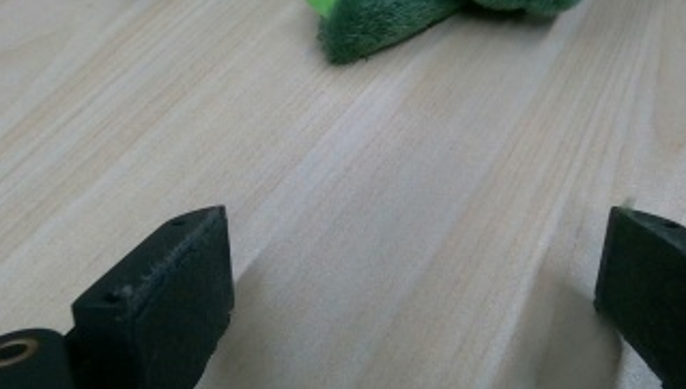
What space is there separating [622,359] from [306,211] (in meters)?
0.08

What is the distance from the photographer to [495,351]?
96 mm

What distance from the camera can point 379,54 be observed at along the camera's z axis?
0.14m

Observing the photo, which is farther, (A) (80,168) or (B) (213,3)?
(B) (213,3)

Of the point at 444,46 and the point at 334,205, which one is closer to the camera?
the point at 334,205

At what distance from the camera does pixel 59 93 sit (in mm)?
138

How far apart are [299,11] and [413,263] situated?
0.09 m

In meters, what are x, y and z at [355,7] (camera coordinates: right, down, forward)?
(0.004, -0.051, 0.128)

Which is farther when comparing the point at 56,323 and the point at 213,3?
the point at 213,3

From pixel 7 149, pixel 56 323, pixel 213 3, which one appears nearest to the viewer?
pixel 56 323

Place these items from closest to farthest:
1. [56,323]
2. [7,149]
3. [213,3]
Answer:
[56,323] < [7,149] < [213,3]

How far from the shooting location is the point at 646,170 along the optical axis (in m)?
0.11

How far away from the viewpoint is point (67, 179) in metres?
0.12

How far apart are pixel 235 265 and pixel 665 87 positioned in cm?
12.7

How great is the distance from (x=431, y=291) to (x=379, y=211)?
2.3 centimetres

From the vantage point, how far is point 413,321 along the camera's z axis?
0.328 ft

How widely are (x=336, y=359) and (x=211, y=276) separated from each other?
0.110 feet

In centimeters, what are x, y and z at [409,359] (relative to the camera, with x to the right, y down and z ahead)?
(1.4, 3.5, 9.6)

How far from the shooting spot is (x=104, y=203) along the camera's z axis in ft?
0.39

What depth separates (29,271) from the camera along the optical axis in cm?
11.1

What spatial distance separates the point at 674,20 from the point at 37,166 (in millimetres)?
189

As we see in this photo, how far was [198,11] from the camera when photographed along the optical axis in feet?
0.50

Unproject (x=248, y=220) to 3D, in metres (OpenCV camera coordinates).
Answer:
(-0.023, 0.006, 0.115)
